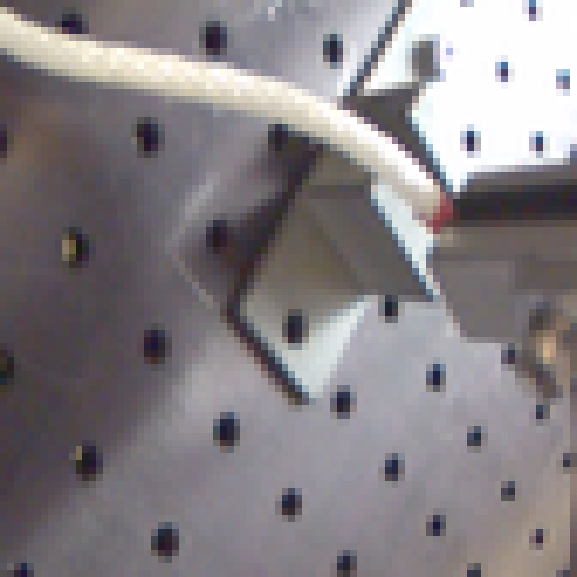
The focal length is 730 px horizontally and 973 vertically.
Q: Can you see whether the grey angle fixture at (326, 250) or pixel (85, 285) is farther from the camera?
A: grey angle fixture at (326, 250)
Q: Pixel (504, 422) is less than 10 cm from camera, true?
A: no
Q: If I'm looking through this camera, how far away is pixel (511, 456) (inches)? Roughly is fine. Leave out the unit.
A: 9
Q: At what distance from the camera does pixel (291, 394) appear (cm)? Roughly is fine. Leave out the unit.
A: 18
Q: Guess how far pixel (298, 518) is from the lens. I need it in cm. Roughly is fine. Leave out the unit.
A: 19
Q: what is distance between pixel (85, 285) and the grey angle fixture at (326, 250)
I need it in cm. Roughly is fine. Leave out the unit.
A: 6
